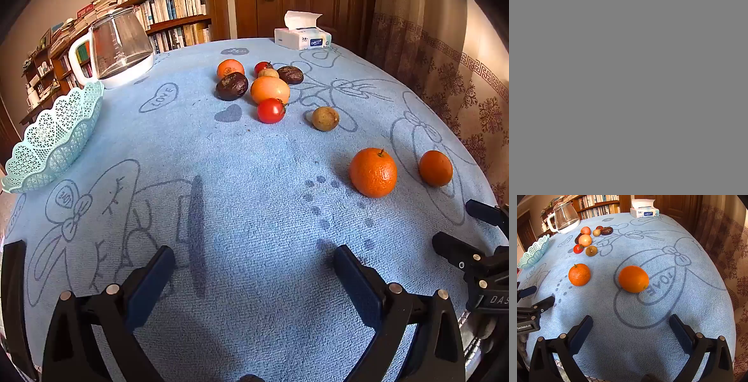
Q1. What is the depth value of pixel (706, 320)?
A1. 10 centimetres

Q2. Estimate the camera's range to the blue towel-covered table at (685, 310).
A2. 11 centimetres

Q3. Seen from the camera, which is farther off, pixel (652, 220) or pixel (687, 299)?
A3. pixel (652, 220)

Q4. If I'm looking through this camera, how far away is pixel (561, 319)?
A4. 11 centimetres

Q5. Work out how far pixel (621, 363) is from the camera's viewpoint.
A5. 8 centimetres

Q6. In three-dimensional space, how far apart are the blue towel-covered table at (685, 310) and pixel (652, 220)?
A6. 39 centimetres

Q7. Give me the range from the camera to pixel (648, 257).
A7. 18 centimetres

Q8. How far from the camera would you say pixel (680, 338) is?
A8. 8 centimetres

